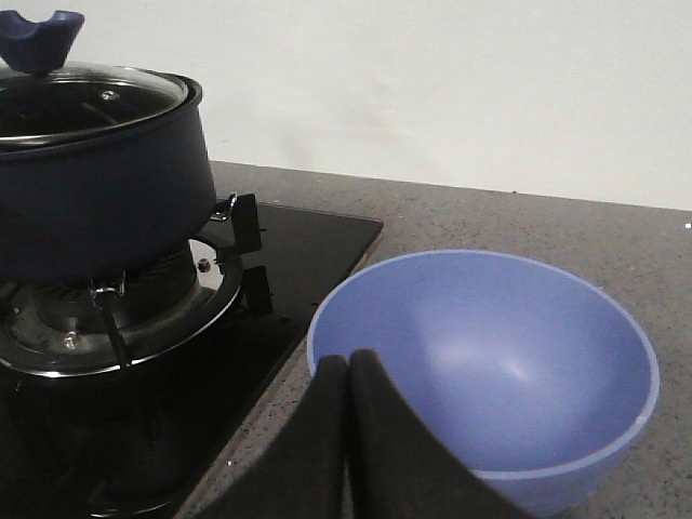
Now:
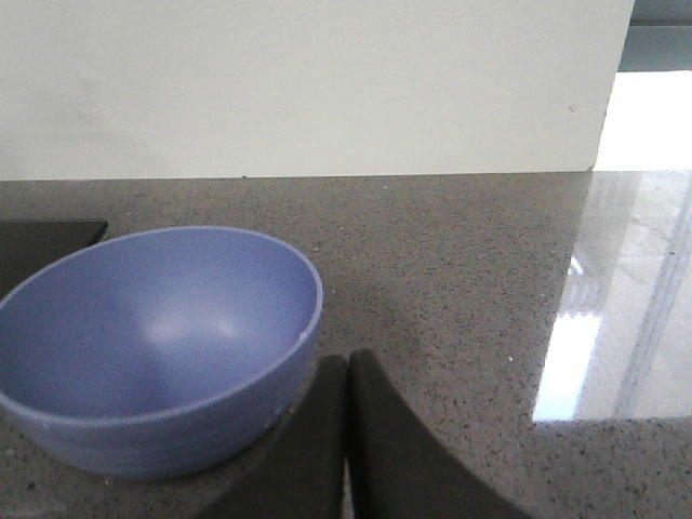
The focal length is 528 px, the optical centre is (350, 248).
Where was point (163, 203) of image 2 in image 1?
[432, 210]
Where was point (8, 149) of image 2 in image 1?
[304, 143]
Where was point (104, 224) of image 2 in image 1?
[381, 224]
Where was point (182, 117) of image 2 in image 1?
[464, 126]
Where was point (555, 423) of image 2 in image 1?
out of view
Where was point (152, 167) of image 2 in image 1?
[424, 172]
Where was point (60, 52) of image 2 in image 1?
[365, 58]
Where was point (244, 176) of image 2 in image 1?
[514, 192]
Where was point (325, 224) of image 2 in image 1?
[611, 260]
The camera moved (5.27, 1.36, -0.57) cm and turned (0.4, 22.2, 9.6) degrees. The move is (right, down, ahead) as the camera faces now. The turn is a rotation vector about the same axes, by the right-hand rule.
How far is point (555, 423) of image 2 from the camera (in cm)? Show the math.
Match in image 1: out of view, so can't triangulate
Depth ≈ 27.8 cm
